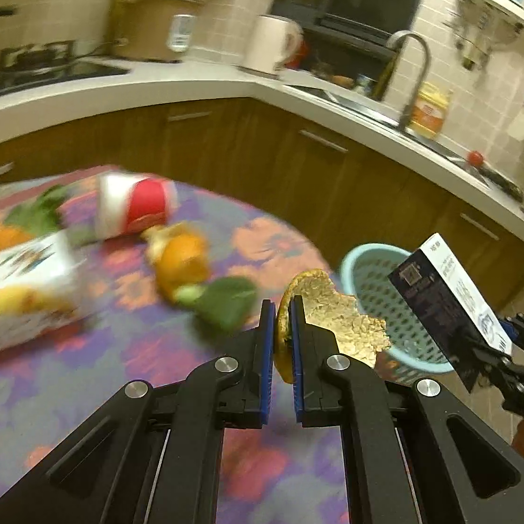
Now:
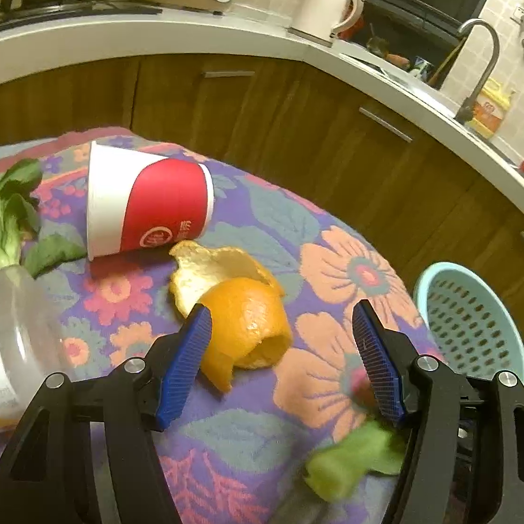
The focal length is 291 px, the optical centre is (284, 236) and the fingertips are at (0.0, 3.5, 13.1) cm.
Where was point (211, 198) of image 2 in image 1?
[173, 199]
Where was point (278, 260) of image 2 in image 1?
[216, 237]
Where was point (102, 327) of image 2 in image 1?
[111, 276]
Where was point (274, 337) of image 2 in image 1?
[195, 260]
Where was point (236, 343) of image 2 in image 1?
[175, 269]
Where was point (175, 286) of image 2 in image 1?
[152, 248]
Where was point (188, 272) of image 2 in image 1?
[159, 240]
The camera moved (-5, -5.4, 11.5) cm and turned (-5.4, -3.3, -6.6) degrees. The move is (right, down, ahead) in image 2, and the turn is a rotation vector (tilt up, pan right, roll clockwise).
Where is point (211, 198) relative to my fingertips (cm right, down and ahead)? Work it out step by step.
Same point in image 1: (173, 199)
Lens distortion: too large to triangulate
Estimated depth ~ 16.9 cm
Right of the camera = (x - centre x) * depth / focal length = (211 - 284) * 16.9 / 291 = -4.2 cm
Down from the camera = (y - centre y) * depth / focal length = (198 - 236) * 16.9 / 291 = -2.2 cm
Offset = (right, down, depth) - fingertips = (-4.2, -2.2, 16.9) - (0.0, 3.5, 13.1) = (-4.2, -5.7, 3.8) cm
Between the fingers? no
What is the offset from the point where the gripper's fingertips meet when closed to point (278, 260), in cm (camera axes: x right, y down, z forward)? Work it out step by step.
Same point in image 1: (216, 237)
Lens distortion: small
Corrected for the turn = (216, 237) rotated by (5.4, 3.3, 6.6) degrees = (235, 203)
Parallax in y = 203 - 260 = -57 px
Pixels from centre = 203 - 236 = -33 px
Depth = (focal length * move down - pixels from centre * move ahead) / parallax = (291 * (-5.4) - (-33) * 11.5) / (-57) = (-1571.4 - (-379.5)) / (-57) = -1191.9 / (-57) = 20.9 cm
Right of the camera = (x - centre x) * depth / focal length = (278 - 284) * 20.9 / 291 = -0.4 cm
Down from the camera = (y - centre y) * depth / focal length = (260 - 236) * 20.9 / 291 = 1.7 cm
Offset = (right, down, depth) - fingertips = (-0.4, 1.7, 20.9) - (0.0, 3.5, 13.1) = (-0.4, -1.8, 7.8) cm
Between the fingers? no
